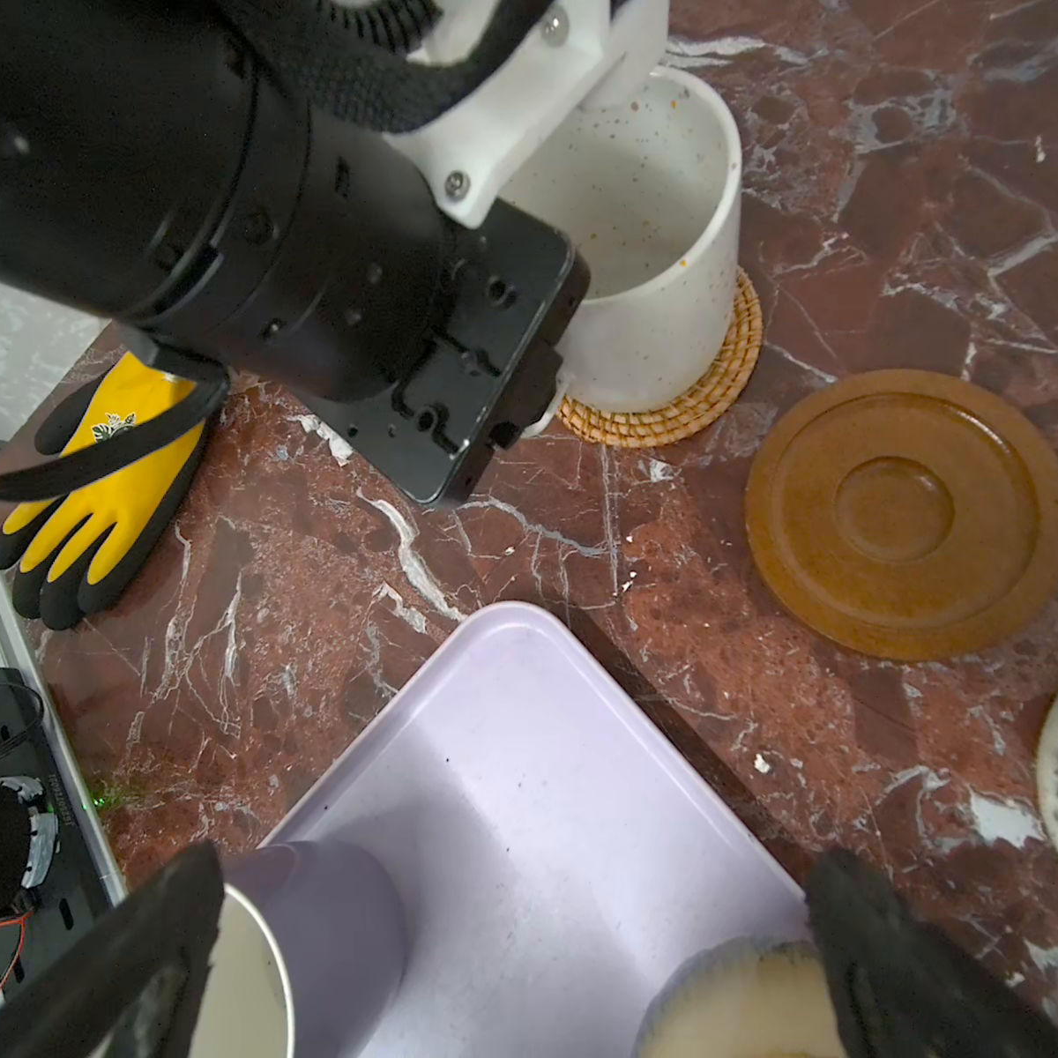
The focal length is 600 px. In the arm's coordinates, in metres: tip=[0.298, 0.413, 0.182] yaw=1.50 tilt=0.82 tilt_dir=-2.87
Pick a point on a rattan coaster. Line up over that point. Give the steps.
Rattan coaster: at (689, 403)
Where the gripper would land: (645, 785)
Offset right in the image ≈ 0.030 m
Offset up in the image ≈ 0.155 m
Image right, in the arm's axes = (cos(yaw), sin(yaw)) = (cos(1.50), sin(1.50)) = (0.071, 0.997)
Image up, in the arm's axes = (-sin(yaw), cos(yaw)) = (-0.997, 0.071)
Move = offset right × image right + offset up × image up = 0.030 × (0.071, 0.997) + 0.155 × (-0.997, 0.071) = (-0.152, 0.041) m
New position = tip + move = (0.298, 0.413) + (-0.152, 0.041) = (0.146, 0.454) m
Distance to move = √((-0.152)² + 0.041²) = 0.157 m
Lined up before the move (within 0.02 m)? 0.157 ≥ 0.02, so no
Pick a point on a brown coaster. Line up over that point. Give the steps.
Brown coaster: at (909, 513)
Where the gripper would land: (645, 785)
Offset right in the image ≈ 0.108 m
Offset up in the image ≈ 0.097 m
Image right, in the arm's axes = (cos(yaw), sin(yaw)) = (cos(1.50), sin(1.50)) = (0.071, 0.997)
Image up, in the arm's axes = (-sin(yaw), cos(yaw)) = (-0.997, 0.071)
Move = offset right × image right + offset up × image up = 0.108 × (0.071, 0.997) + 0.097 × (-0.997, 0.071) = (-0.089, 0.115) m
New position = tip + move = (0.298, 0.413) + (-0.089, 0.115) = (0.209, 0.528) m
Distance to move = √((-0.089)² + 0.115²) = 0.145 m
Lined up before the move (within 0.02 m)? 0.145 ≥ 0.02, so no
